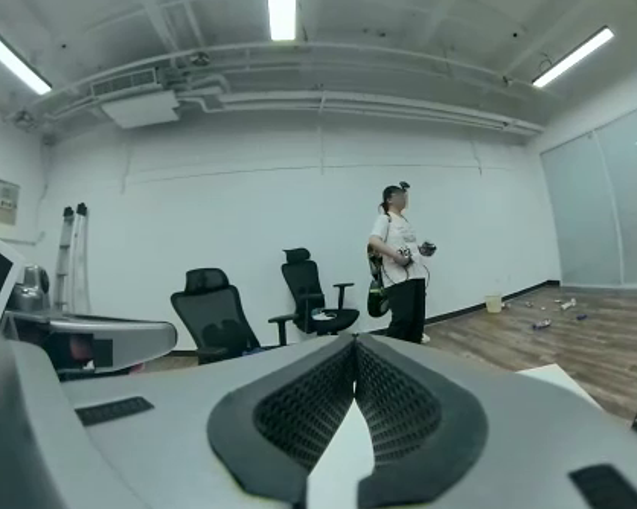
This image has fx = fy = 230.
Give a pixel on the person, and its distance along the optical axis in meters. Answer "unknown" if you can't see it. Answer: (395, 258), 1.76 m
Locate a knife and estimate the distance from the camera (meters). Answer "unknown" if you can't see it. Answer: unknown
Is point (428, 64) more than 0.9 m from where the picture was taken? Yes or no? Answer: yes
